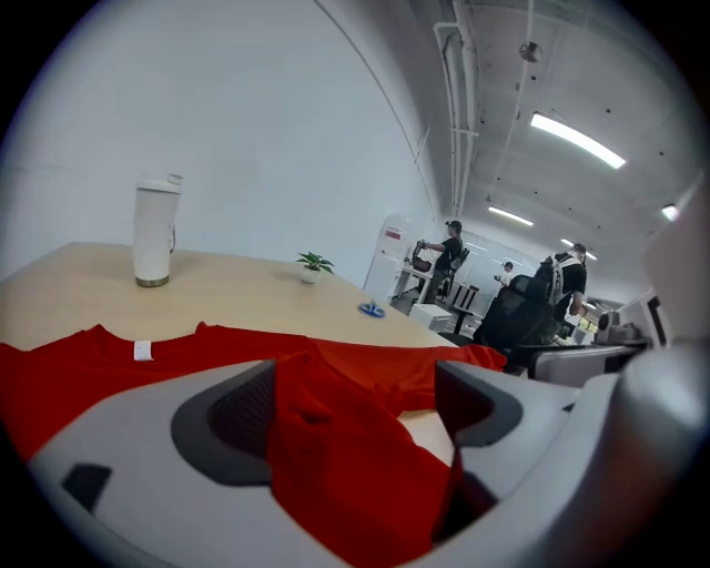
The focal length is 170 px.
point [242, 144] distance from viewpoint (millimeters): 463
Distance (point [231, 414], point [307, 375]) (millimeters): 111
point [307, 375] depth (from camera) (millimeters): 158
estimated depth of point [363, 280] (millimeters): 1868
point [369, 315] z-depth (millimeters): 408
